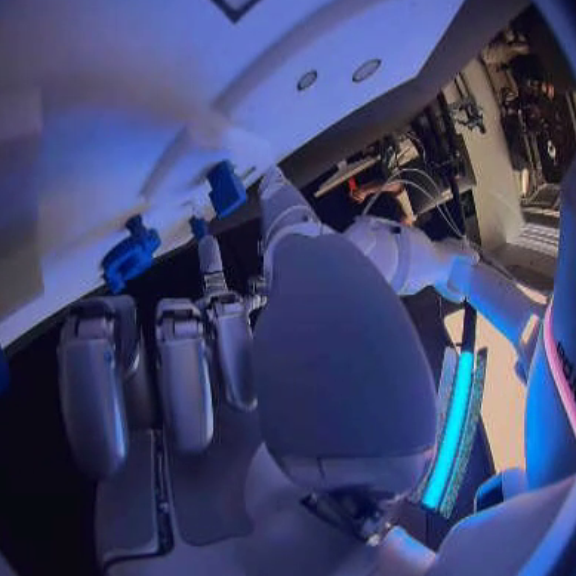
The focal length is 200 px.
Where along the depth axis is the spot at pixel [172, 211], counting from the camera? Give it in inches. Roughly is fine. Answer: 6 inches.
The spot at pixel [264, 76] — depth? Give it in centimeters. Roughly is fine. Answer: 7 centimeters.
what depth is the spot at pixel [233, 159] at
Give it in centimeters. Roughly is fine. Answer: 13 centimeters.
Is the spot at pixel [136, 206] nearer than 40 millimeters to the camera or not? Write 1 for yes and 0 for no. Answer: 0
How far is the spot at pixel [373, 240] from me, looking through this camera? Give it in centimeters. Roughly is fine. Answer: 27 centimeters.
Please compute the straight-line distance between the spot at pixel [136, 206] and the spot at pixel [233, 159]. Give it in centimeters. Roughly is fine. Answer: 7 centimeters.
